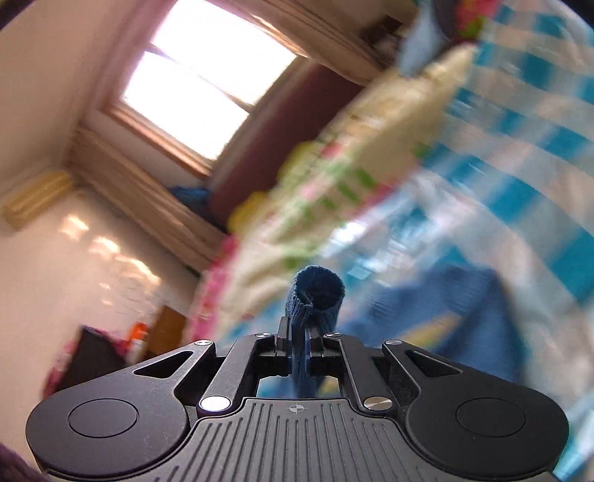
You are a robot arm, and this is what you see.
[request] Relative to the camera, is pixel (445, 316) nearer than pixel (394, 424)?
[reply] No
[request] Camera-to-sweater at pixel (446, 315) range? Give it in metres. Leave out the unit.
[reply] 0.23
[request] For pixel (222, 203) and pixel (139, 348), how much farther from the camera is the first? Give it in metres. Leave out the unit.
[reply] 0.97
